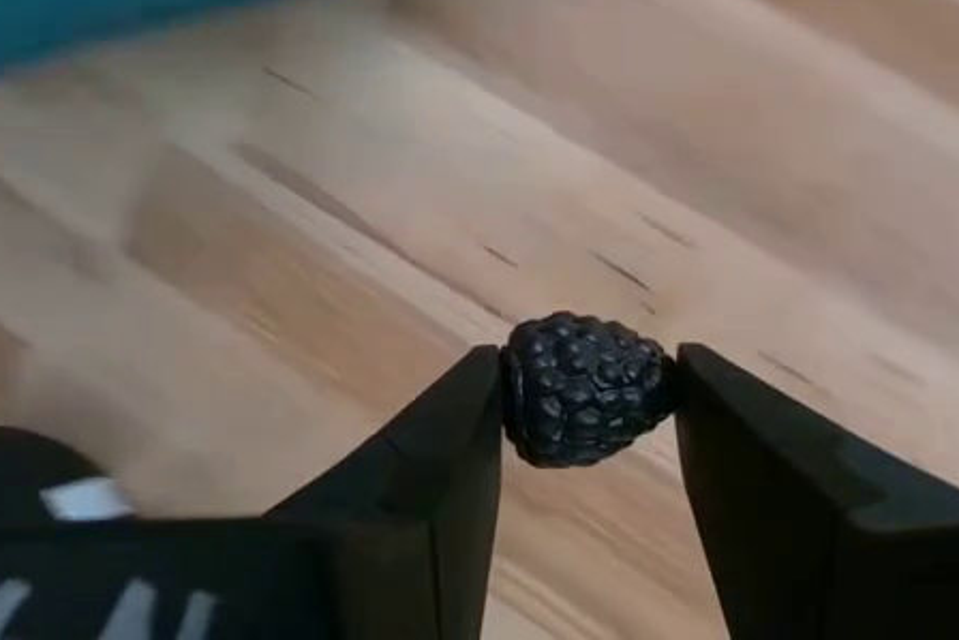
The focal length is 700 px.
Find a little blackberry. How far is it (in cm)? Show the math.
Position in the image: (583, 390)
Opposite edges: (585, 316), (593, 464)
Apparent size = sqrt((593 - 585)^2 + (464 - 316)^2) = 148 px
Physical size: about 2.1 cm
Distance = focal length * physical size / apparent size = 700 * 2.1 / 148 = 9.9 cm
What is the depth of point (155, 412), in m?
0.203
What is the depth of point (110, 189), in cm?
19.0
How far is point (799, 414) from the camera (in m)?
0.080
